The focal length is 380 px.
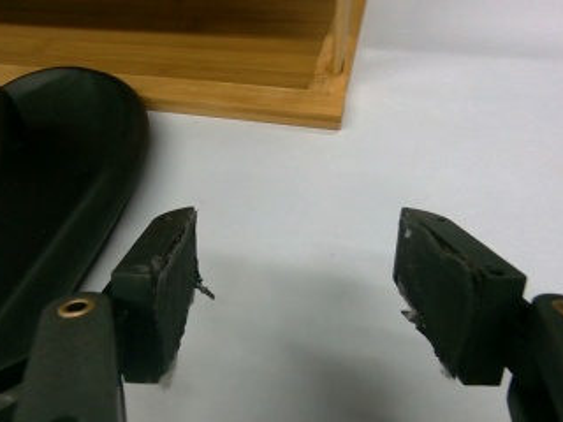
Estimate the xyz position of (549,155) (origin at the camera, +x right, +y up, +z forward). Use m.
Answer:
(0.126, 0.026, 0.185)

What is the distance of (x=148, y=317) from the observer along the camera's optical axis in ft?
0.225

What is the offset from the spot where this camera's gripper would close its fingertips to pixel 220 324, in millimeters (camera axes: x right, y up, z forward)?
(-26, -35, 27)

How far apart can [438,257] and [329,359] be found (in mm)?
66

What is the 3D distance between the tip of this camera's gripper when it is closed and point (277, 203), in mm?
62

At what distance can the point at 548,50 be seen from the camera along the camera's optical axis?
240 millimetres

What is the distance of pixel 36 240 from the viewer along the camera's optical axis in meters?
0.138

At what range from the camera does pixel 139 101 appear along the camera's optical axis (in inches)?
7.84

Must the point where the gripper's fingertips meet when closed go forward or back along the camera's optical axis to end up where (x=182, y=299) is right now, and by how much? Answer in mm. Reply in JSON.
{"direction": "back", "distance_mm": 28}

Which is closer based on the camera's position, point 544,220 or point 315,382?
point 315,382

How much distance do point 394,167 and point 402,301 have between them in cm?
6.9

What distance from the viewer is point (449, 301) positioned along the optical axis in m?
0.078

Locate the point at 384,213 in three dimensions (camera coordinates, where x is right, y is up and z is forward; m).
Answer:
(0.044, -0.001, 0.168)

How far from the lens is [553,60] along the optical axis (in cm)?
23.3

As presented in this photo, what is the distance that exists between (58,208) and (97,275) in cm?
3.1

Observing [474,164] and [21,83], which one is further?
[21,83]

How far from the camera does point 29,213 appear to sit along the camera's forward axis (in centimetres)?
14.8

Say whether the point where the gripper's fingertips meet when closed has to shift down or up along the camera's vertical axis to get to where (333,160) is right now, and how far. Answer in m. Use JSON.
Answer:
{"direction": "up", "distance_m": 0.031}

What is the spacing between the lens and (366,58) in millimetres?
243

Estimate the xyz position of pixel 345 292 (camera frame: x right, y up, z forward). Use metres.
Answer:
(0.024, -0.031, 0.146)

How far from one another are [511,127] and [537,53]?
77 millimetres

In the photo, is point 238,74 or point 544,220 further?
point 238,74

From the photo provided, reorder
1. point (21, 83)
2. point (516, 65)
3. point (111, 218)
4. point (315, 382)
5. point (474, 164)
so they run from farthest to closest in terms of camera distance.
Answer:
point (516, 65), point (21, 83), point (474, 164), point (111, 218), point (315, 382)

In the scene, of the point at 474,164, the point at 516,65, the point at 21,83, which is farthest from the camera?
the point at 516,65

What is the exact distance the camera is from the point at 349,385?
125 millimetres

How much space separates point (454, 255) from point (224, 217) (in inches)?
4.34

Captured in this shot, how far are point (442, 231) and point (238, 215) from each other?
3.94 inches
